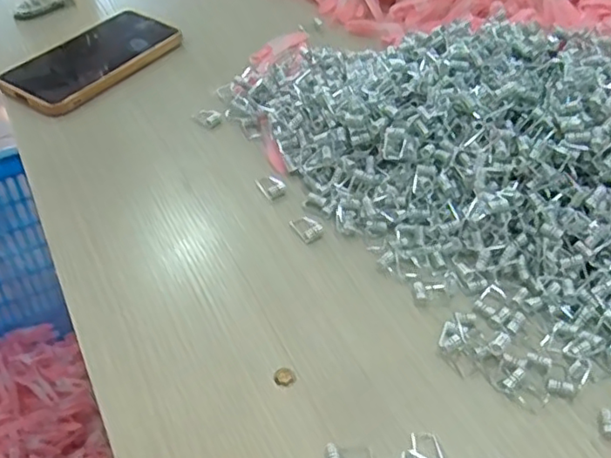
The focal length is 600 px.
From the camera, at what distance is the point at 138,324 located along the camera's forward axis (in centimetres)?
35.6

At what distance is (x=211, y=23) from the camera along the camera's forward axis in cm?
59.8

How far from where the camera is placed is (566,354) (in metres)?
0.352

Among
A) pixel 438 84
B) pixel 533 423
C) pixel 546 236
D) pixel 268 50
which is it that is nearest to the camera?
pixel 533 423

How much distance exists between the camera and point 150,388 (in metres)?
0.328

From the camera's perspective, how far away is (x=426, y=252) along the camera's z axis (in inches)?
15.69

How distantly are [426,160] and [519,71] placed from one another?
0.309 ft

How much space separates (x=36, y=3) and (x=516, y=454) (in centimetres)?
57.0

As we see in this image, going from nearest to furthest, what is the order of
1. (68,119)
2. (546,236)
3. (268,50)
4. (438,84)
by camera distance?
(546,236)
(438,84)
(68,119)
(268,50)

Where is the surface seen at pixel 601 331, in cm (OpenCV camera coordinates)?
(17.6, 6.1, 36.0)

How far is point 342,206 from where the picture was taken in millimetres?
422

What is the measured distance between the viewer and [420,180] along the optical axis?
1.367 feet

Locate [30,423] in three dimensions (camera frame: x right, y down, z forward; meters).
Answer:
(-0.393, 0.278, 0.863)

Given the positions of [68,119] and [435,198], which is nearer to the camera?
[435,198]

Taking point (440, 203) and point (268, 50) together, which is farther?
point (268, 50)

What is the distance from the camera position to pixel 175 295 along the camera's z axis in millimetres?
368

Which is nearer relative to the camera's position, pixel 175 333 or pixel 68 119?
pixel 175 333

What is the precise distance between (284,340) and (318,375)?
0.030 metres

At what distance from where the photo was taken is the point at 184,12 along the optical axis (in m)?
0.624

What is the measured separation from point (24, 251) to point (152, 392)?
87.0 centimetres

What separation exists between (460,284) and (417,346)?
56 millimetres

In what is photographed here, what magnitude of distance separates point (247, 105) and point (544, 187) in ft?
0.784

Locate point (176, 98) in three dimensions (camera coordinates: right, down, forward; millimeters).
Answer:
(-109, -110, 511)
